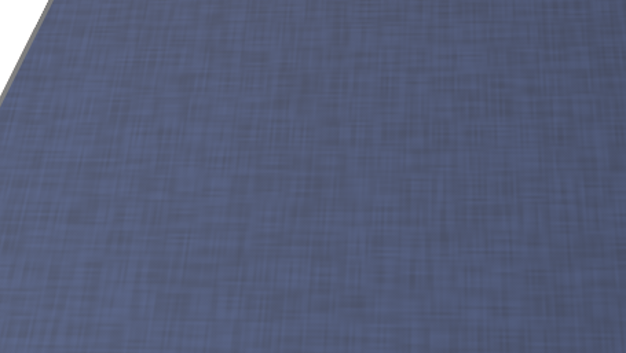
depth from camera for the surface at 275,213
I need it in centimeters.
Approximately 21.9 cm.

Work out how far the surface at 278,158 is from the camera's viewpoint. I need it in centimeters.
Approximately 22.4 cm.

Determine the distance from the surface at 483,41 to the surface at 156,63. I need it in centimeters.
Approximately 10.6 cm.

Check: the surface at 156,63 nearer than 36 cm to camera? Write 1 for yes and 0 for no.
1

